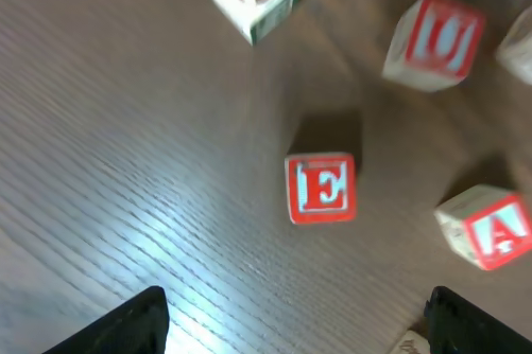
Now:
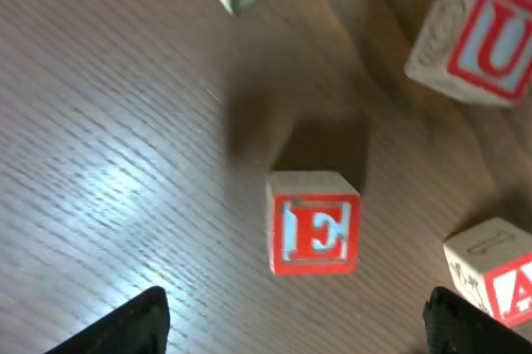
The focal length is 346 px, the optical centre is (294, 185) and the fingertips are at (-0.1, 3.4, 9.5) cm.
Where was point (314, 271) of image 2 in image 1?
[324, 221]
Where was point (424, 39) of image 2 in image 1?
[392, 48]
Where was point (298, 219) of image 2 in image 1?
[308, 177]
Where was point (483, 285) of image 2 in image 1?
[466, 230]
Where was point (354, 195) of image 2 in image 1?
[349, 156]
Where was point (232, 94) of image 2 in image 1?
[253, 101]
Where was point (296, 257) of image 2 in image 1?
[309, 207]
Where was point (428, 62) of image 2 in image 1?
[394, 60]
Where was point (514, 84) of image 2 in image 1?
[458, 65]
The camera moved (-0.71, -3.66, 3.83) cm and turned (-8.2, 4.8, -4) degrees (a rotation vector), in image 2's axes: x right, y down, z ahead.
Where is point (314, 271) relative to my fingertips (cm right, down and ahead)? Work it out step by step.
Match in image 1: (324, 221)
Lens distortion: small
With the camera's turn undone = (324, 221) rotated by (8.2, -4.8, 4) degrees = (294, 172)
Disparity in y = 172 - 271 = -99 px
Pixels from centre = 172 - 185 = -13 px
Depth = (focal length * move down - pixels from centre * move ahead) / disparity = (346 * (-3.66) - (-13) * 3.83) / (-99) = (-1266.36 - (-49.79)) / (-99) = -1216.57 / (-99) = 12.3 cm
Right of the camera = (x - centre x) * depth / focal length = (314 - 294) * 12.3 / 346 = 0.7 cm
Down from the camera = (y - centre y) * depth / focal length = (271 - 185) * 12.3 / 346 = 3.1 cm
Offset = (right, down, depth) - fingertips = (0.7, 3.1, 12.3) - (-0.1, 3.4, 9.5) = (0.8, -0.3, 2.8) cm
Between the fingers? no
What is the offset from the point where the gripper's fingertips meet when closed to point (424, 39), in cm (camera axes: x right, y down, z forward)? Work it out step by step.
Match in image 1: (392, 48)
Lens distortion: small
With the camera's turn undone = (392, 48) rotated by (8.2, -4.8, 4) degrees = (378, -3)
Disparity in x = 378 - 424 = -46 px
Pixels from centre = 378 - 294 = 84 px
Depth = (focal length * move right - pixels from centre * move ahead) / disparity = (346 * (-0.71) - 84 * 3.83) / (-46) = (-245.66 - 321.72) / (-46) = -567.38 / (-46) = 12.3 cm
Right of the camera = (x - centre x) * depth / focal length = (424 - 294) * 12.3 / 346 = 4.6 cm
Down from the camera = (y - centre y) * depth / focal length = (39 - 185) * 12.3 / 346 = -5.2 cm
Offset = (right, down, depth) - fingertips = (4.6, -5.2, 12.3) - (-0.1, 3.4, 9.5) = (4.7, -8.6, 2.8) cm
Between the fingers? no
